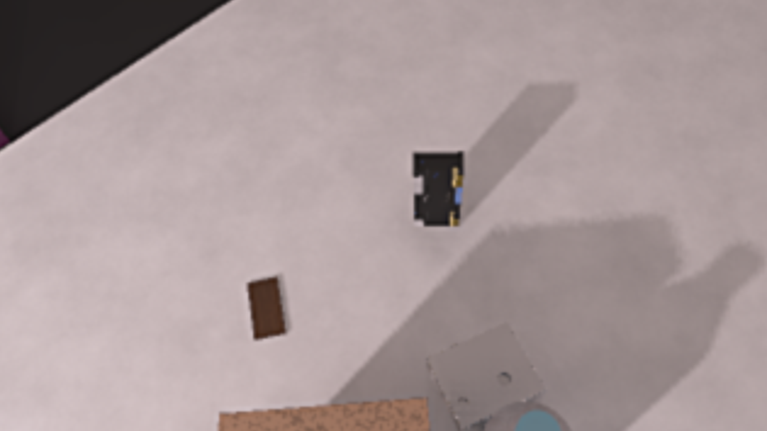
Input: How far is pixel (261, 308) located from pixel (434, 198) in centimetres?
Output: 20 cm
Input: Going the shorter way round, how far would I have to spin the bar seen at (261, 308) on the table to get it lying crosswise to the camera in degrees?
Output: 78°
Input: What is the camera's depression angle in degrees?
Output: 60°
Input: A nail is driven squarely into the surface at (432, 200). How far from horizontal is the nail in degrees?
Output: 0°
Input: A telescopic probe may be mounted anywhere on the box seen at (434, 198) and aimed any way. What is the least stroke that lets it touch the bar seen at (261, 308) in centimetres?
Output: 15 cm
